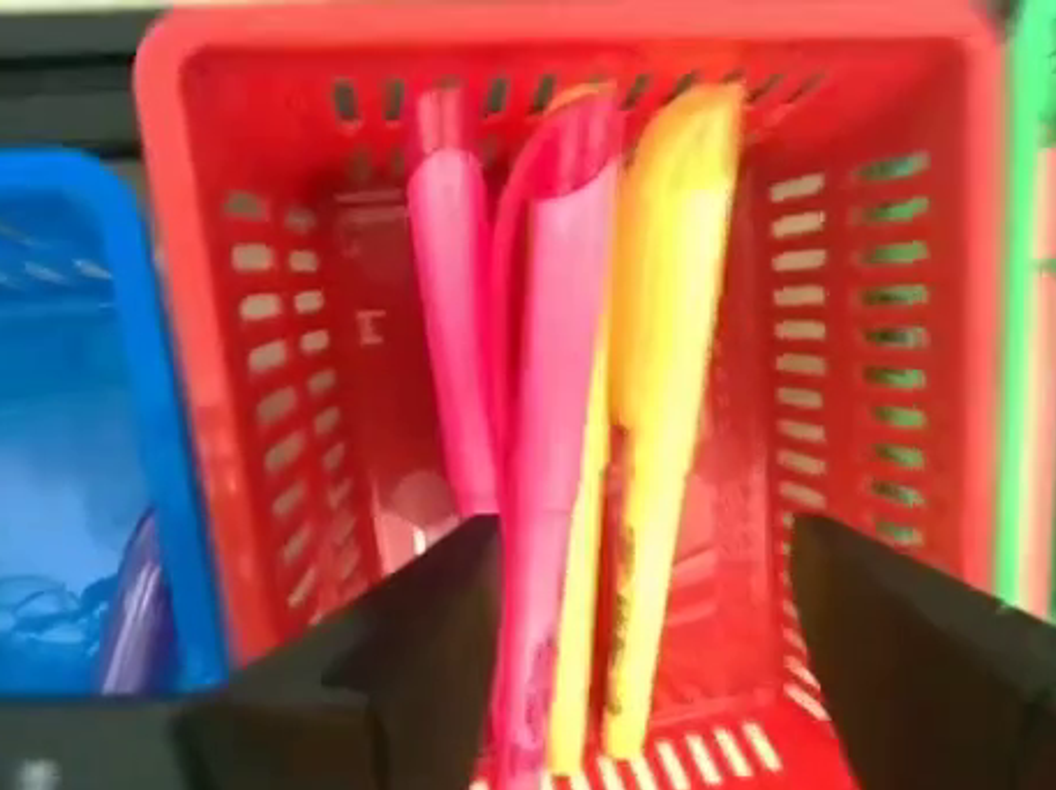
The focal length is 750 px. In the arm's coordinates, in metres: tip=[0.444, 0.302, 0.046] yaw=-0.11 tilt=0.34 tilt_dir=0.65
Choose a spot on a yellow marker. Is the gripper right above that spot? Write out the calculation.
Yellow marker: pixel (659, 349)
Where the gripper would land: (620, 523)
Error right in the picture ≈ 0.003 m
Error up in the picture ≈ 0.029 m
Picture right, in the arm's axes = (cos(yaw), sin(yaw)) = (cos(-0.11), sin(-0.11)) = (0.994, -0.110)
Picture up, in the arm's axes = (-sin(yaw), cos(yaw)) = (0.110, 0.994)
Move = error right × picture right + error up × picture up = 0.003 × (0.994, -0.110) + 0.029 × (0.110, 0.994) = (0.006, 0.028) m
Goal = tip + move = (0.444, 0.302) + (0.006, 0.028) = (0.450, 0.330) m
Length of the move = √(0.006² + 0.028²) = 0.029 m
Lined up (within 0.02 m)? 0.029 ≥ 0.02, so no
